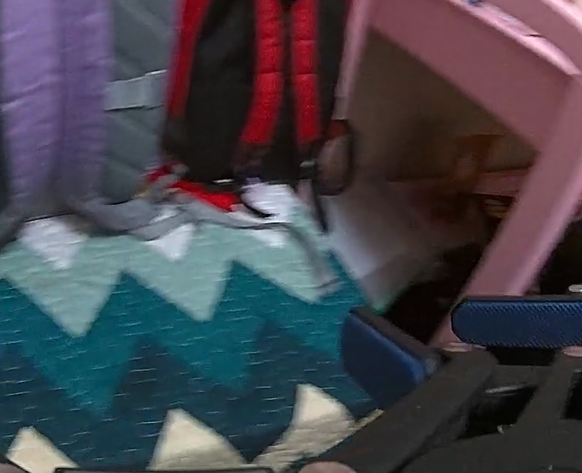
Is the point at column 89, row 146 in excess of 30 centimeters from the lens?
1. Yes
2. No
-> 1.
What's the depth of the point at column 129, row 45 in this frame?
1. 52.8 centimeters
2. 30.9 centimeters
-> 1.
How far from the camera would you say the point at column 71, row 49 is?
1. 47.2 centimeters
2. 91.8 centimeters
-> 1.
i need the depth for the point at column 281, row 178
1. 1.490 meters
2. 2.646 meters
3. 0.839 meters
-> 3.
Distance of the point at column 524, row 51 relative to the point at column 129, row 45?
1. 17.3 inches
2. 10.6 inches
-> 1.
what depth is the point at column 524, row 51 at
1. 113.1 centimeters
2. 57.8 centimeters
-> 2.
